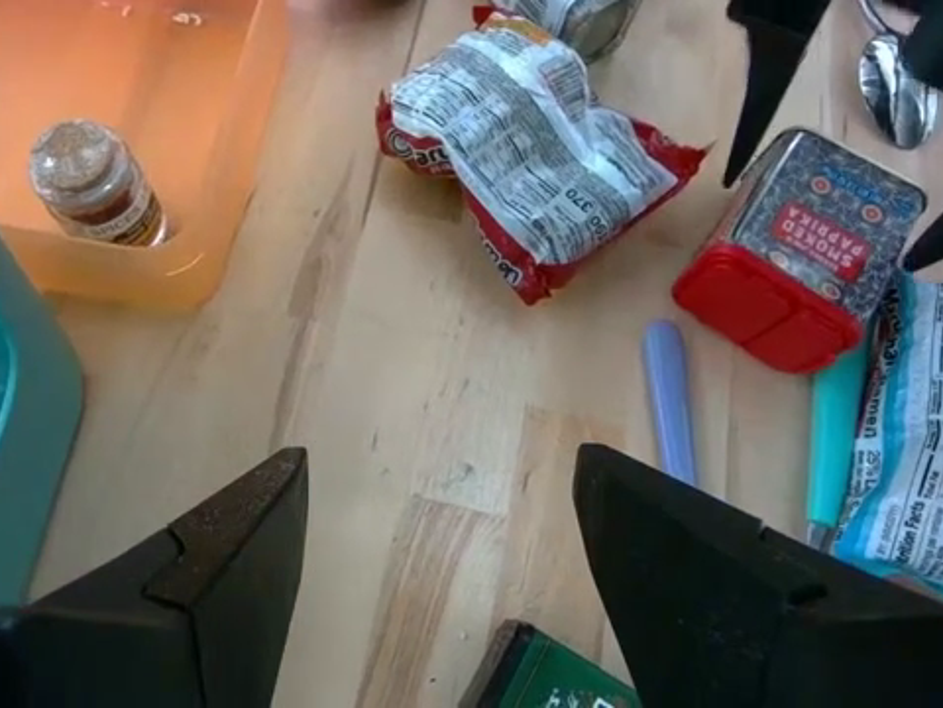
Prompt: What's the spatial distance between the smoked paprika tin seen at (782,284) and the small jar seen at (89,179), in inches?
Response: about 10.6 in

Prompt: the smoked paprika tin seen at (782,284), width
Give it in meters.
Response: about 0.067 m

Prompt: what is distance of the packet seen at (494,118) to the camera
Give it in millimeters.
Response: about 264 mm

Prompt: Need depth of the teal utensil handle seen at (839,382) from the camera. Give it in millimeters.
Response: about 267 mm

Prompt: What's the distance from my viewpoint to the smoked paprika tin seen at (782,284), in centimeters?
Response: about 24.5 cm

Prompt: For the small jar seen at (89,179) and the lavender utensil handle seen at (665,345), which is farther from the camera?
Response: the lavender utensil handle

